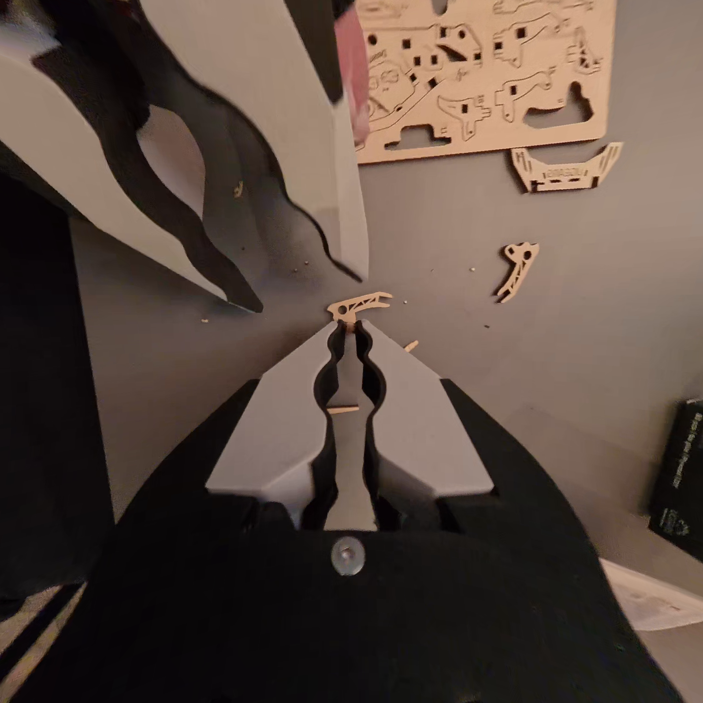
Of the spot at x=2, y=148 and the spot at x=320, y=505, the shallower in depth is the spot at x=2, y=148.
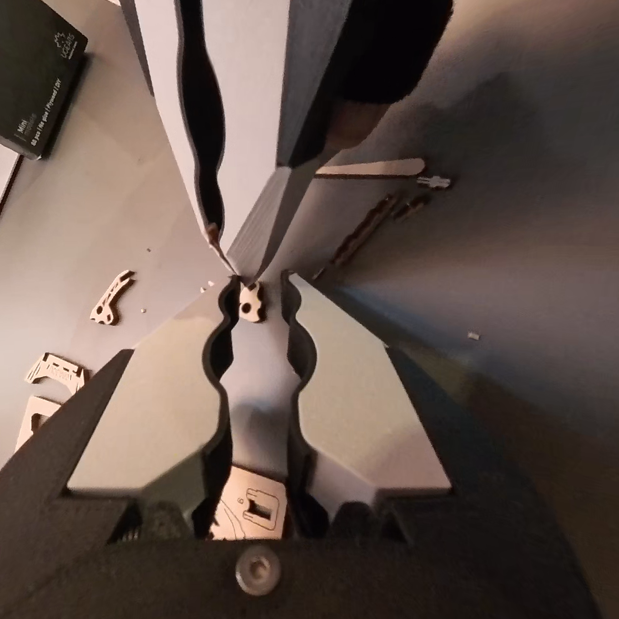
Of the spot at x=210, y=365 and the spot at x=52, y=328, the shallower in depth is the spot at x=210, y=365.
